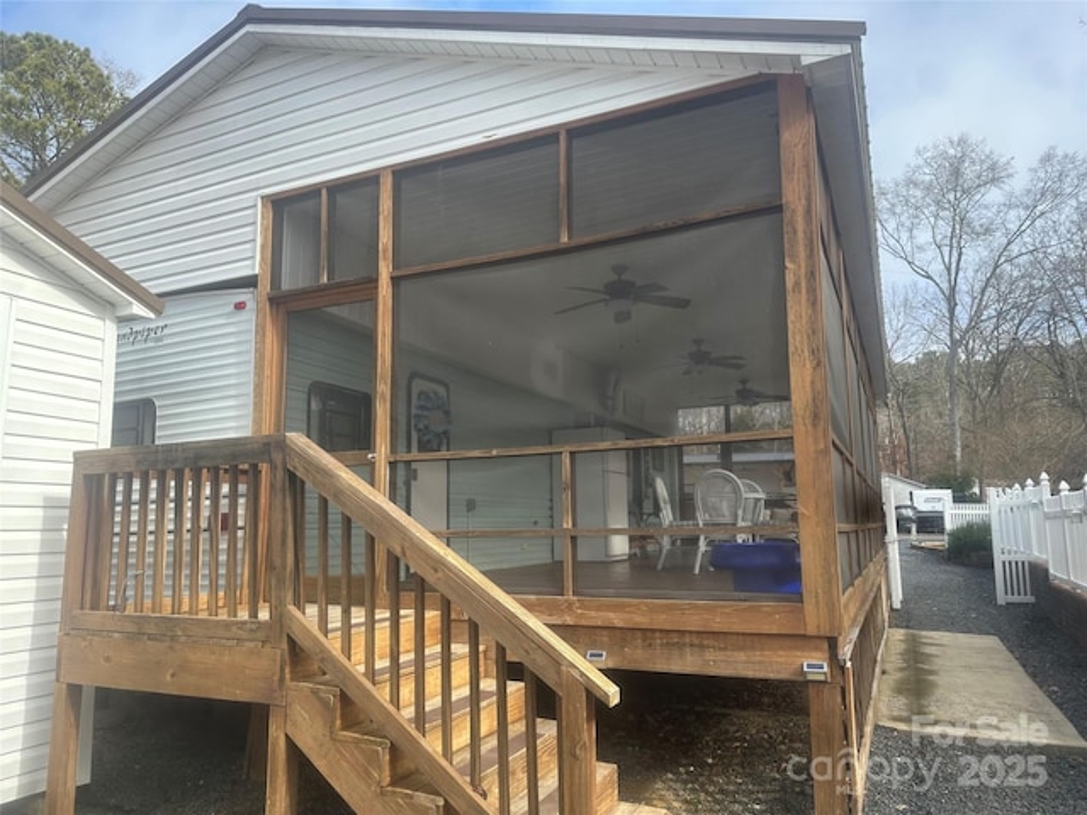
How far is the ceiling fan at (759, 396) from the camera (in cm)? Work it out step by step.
Edges: (739, 379), (788, 400)
Real size ≈ 28.0 cm
Size in pixels = √((788 - 739)² + (400 - 379)²) = 53 px
Focal length ≈ 750 px
Depth = focal length · real size / size in pixels = 750 · 28.0 / 53 = 396.2 cm
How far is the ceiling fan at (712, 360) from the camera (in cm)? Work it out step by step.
Edges: (684, 361), (745, 358)
Real size ≈ 35.2 cm
Size in pixels = √((745 - 684)² + (361 - 358)²) = 61 px
Depth = focal length · real size / size in pixels = 750 · 35.2 / 61 = 432.8 cm
